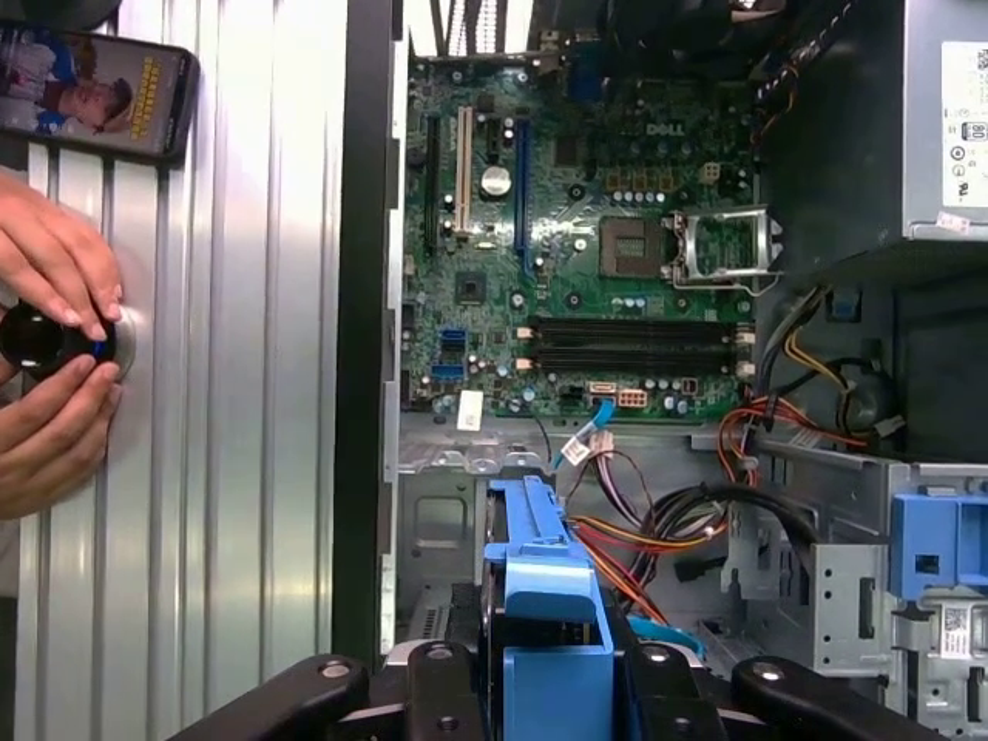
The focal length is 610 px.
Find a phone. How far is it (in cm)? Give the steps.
Position in the image: (111, 96)
Endpoints: (83, 150), (102, 36)
Apparent span = √((102 − 83)² + (150 − 36)²) = 116 px
Physical span ≈ 8.1 cm
Depth = focal length × physical span / apparent span = 610 × 8.1 / 116 = 42.6 cm
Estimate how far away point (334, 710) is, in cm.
9.8
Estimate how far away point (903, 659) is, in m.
0.282
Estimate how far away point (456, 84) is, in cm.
42.4
